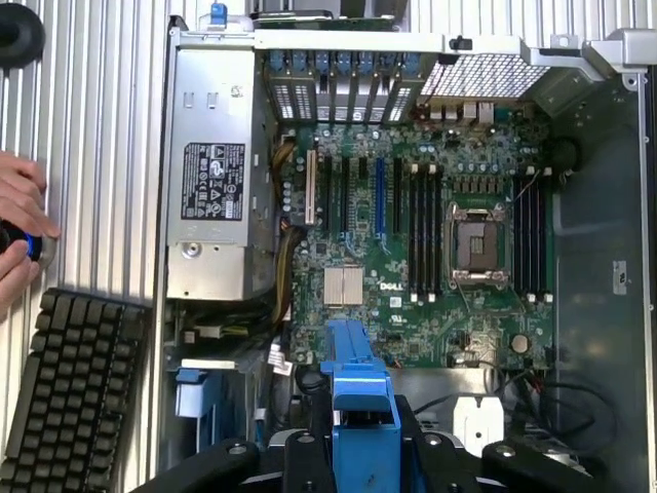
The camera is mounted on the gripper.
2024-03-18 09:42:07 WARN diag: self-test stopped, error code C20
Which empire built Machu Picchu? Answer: Machu Picchu was built by the Inca Empire.
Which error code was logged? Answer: The logged error code was C20.
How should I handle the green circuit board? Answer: By its edges, while grounded against static.
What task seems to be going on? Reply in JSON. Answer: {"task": "working on the inside of an open computer with a gripper"}
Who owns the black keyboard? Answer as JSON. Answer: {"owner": null, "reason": "can't tell from the photo"}
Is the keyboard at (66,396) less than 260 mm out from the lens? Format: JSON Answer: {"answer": false}
